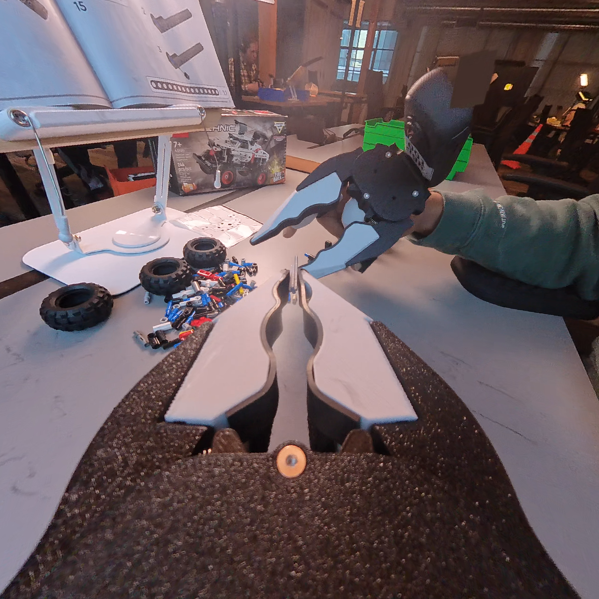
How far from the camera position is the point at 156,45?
281 millimetres

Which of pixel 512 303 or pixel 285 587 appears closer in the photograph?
pixel 285 587

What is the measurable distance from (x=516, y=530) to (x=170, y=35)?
472 millimetres

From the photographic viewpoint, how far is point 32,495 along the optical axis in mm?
154

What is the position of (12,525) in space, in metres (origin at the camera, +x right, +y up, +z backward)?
(-0.162, -0.128, -0.143)

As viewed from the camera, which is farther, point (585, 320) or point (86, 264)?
point (585, 320)

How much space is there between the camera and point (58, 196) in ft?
0.901

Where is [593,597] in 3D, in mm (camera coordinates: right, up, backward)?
(166, -168, -143)

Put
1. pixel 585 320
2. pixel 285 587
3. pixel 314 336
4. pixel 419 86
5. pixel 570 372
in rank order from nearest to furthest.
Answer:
pixel 285 587 < pixel 314 336 < pixel 419 86 < pixel 570 372 < pixel 585 320

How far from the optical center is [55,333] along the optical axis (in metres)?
0.244

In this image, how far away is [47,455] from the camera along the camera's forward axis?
17.0 cm

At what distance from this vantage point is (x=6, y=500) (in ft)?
0.494

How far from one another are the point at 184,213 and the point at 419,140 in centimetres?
40.8

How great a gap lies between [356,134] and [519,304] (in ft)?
3.759

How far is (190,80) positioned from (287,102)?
10.057 feet

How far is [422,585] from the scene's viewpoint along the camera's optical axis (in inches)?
1.49

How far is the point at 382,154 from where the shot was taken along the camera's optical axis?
23.3 cm

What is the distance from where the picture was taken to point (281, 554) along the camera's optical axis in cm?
4.0

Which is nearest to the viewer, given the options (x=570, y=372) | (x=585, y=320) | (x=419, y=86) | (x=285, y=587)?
(x=285, y=587)

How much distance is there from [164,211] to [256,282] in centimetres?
22.5

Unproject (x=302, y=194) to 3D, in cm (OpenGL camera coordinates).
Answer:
(0.3, 9.8, -23.7)

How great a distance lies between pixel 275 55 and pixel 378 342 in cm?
484.7

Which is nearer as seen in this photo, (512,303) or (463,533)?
(463,533)
